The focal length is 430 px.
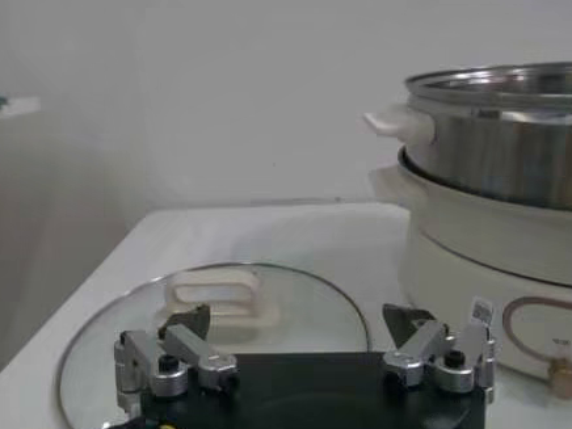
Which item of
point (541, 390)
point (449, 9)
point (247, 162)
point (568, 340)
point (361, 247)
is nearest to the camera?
point (568, 340)

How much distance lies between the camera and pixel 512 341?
0.330m

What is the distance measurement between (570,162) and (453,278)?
0.428 ft

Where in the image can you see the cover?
[285, 310]

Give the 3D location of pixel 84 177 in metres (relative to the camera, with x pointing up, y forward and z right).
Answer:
(0.065, 0.750, -0.357)

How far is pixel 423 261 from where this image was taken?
0.396 meters

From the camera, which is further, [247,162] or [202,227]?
[247,162]

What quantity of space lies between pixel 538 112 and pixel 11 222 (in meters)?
0.853

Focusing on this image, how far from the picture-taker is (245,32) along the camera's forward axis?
65.0 centimetres

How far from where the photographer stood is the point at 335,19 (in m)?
0.638

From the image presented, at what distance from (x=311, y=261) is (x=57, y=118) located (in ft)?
1.641

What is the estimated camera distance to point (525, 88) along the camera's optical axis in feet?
1.553

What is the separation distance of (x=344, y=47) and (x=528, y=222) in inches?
17.58

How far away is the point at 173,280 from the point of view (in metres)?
0.392

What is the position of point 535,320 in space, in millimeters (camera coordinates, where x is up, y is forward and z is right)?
(-77, 315, 181)

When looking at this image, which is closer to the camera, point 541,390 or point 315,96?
point 541,390

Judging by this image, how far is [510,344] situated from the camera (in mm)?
332

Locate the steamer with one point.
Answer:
[560,143]

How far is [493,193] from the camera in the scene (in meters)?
0.306
